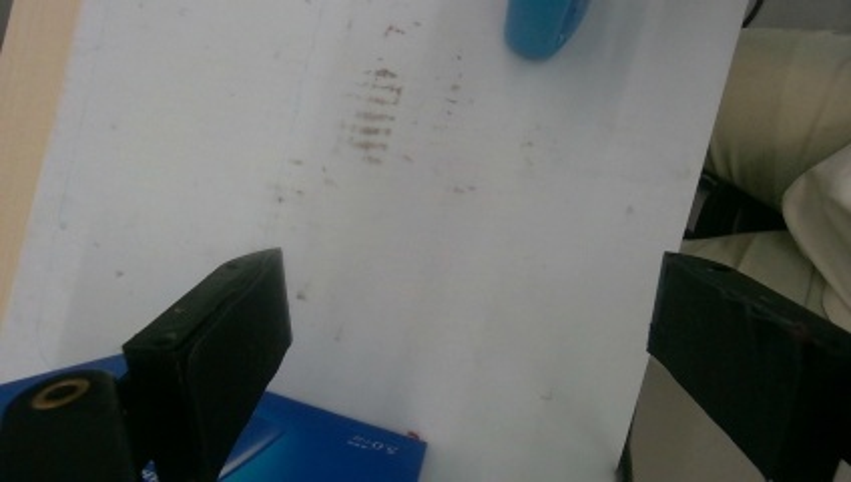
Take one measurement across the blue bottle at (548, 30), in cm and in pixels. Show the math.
True span ~ 4.6 cm
Endpoints: (506, 30), (575, 30)
Apparent span = 575 - 506 = 69 px
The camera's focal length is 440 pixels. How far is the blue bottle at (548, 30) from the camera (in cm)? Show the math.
Depth = focal length * true span / apparent span = 440 * 4.6 / 69 = 29.3 cm
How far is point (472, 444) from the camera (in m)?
0.315
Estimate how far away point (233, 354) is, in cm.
7.5
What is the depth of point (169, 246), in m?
0.349
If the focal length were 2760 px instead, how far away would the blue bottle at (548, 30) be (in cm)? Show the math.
Depth = focal length * true span / apparent span = 2760 * 4.6 / 69 = 184.0 cm
